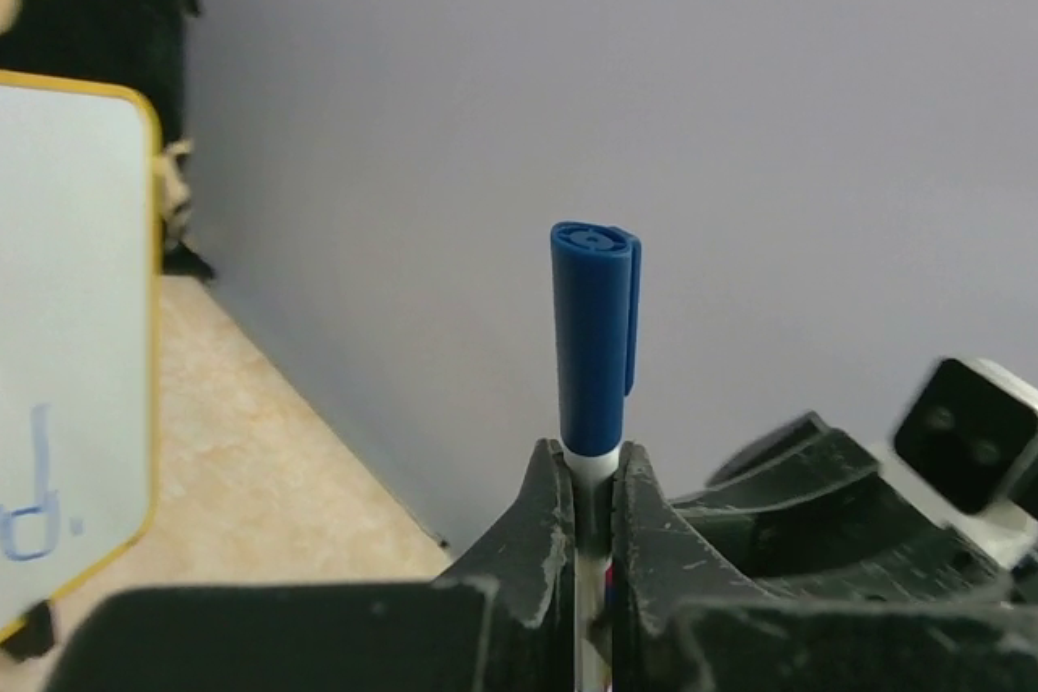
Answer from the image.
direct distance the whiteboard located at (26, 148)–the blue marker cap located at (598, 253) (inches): 13.6
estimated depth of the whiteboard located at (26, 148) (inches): 12.4
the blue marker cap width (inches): 0.5
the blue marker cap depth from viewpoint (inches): 4.0
